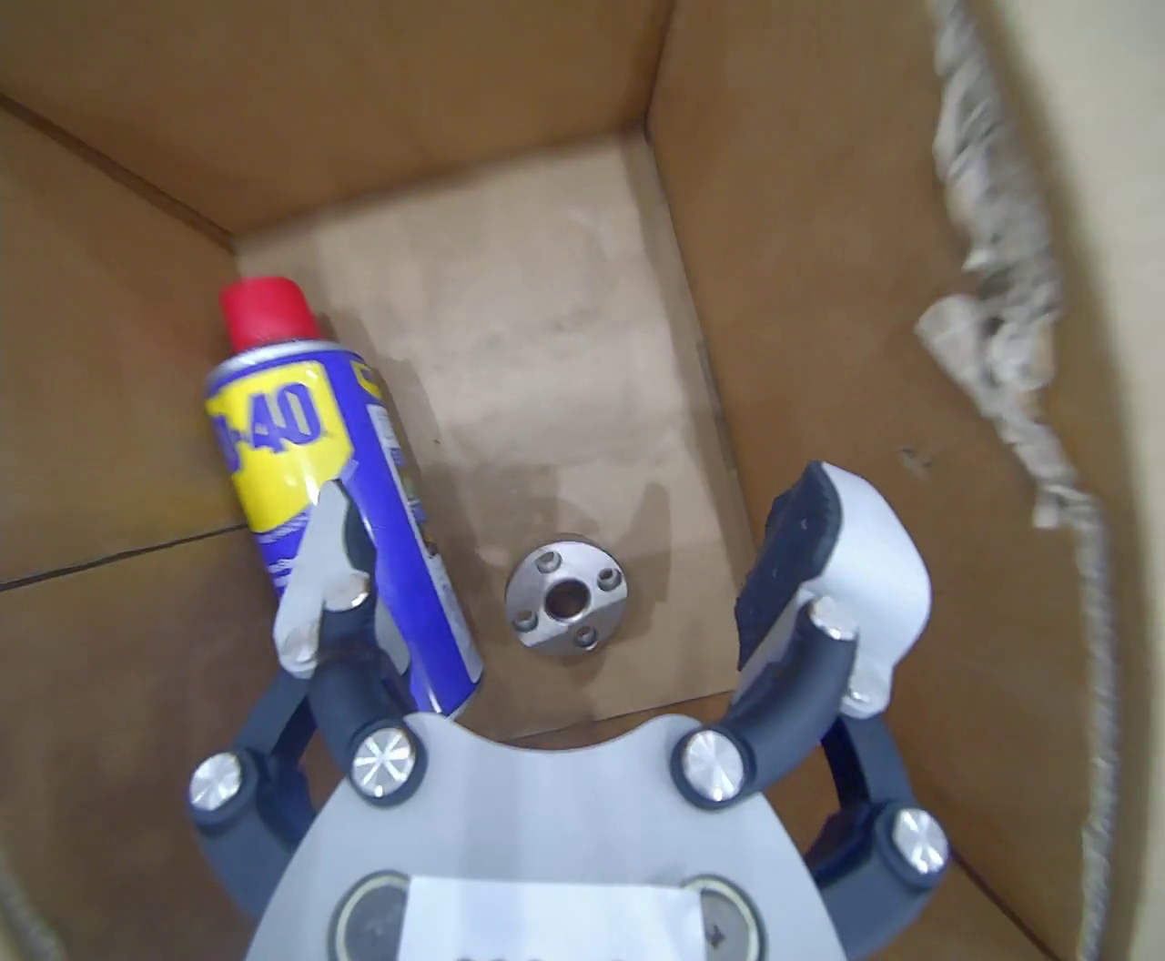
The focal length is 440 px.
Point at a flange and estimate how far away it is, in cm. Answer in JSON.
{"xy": [565, 599], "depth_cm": 21.3}
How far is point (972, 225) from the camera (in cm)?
7.2
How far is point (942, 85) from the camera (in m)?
0.070
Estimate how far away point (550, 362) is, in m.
0.210
